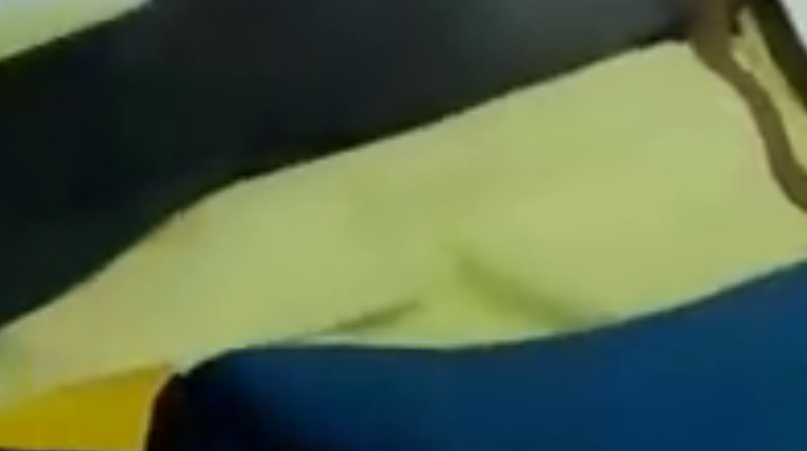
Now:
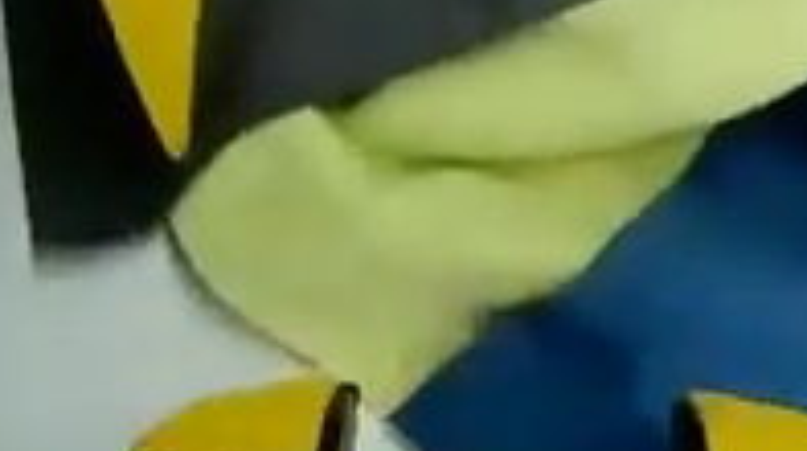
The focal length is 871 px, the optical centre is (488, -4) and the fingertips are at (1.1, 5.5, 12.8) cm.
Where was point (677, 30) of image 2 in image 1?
[71, 341]
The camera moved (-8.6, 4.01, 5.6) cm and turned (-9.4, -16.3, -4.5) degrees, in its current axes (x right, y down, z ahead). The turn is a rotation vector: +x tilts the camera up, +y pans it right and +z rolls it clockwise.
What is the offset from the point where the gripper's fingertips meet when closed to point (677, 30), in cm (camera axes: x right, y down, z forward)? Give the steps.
In image 1: (71, 341)
Lens distortion: too large to triangulate
Depth by eye: about 16.1 cm
Right of the camera = (x - centre x) * depth / focal length = (677 - 488) * 16.1 / 871 = 3.5 cm
Down from the camera = (y - centre y) * depth / focal length = (30 - (-4)) * 16.1 / 871 = 0.6 cm
From the fingertips = (right, down, depth) - fingertips = (3.5, 0.6, 16.1) - (1.1, 5.5, 12.8) = (2.4, -4.9, 3.3) cm
If I closed now, would that point be between the fingertips? no
